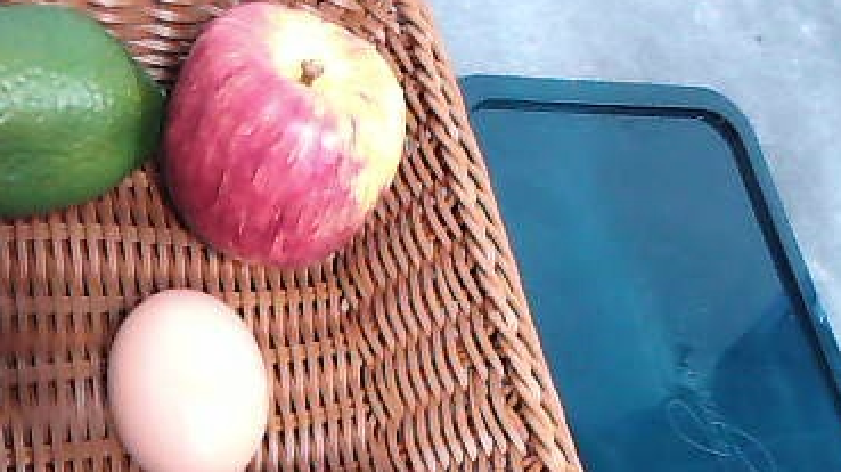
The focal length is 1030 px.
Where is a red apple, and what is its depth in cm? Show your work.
Position in the image: (286, 108)
Edges: (223, 251), (336, 25)
Apparent size = √((336 - 223)² + (251 - 25)²) = 253 px
Actual size ≈ 7.6 cm
Depth = focal length × actual size / apparent size = 1030 × 7.6 / 253 = 30.9 cm
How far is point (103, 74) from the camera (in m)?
0.289
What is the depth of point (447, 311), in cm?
32.3
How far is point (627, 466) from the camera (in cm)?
38.0
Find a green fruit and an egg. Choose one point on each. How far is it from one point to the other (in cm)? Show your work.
Green fruit: at (7, 108), depth ≈ 27.2 cm
Egg: at (185, 370), depth ≈ 27.8 cm
Difference across the image ≈ 8.2 cm
Depth difference = 27.8 - 27.2 = 0.6 cm
Total distance = √(difference across the image² + depth difference²) = √(8.2² + 0.6²) = 8.2 cm
